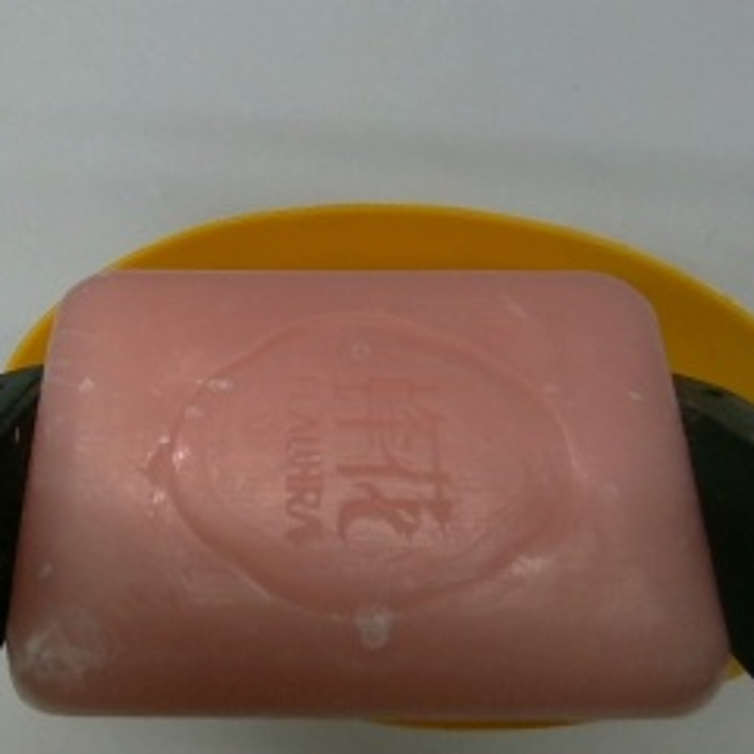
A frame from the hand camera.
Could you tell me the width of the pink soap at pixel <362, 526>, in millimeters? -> 49
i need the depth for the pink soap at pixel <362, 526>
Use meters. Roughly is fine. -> 0.07
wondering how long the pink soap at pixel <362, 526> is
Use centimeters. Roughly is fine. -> 7
